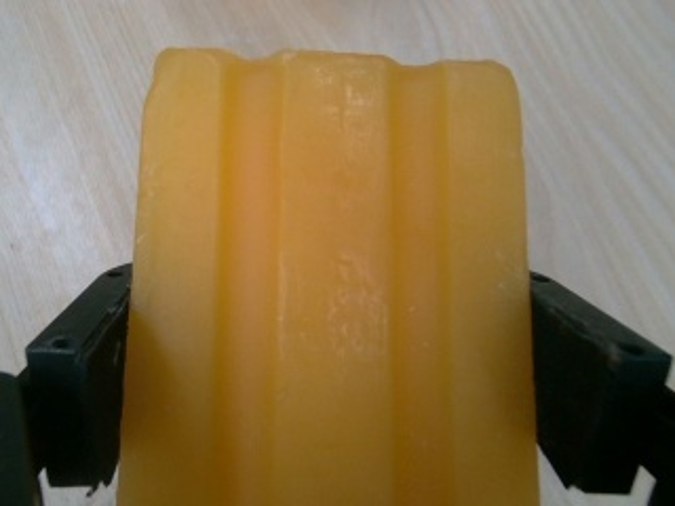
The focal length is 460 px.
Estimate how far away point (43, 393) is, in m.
0.064
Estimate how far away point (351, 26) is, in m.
0.165
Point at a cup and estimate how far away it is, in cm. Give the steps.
Location: (334, 285)
Edge pixels: (133, 277), (528, 277)
Apparent size = 528 - 133 = 395 px
Actual size ≈ 6.7 cm
Distance = focal length × actual size / apparent size = 460 × 6.7 / 395 = 7.8 cm
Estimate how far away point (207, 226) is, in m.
0.078
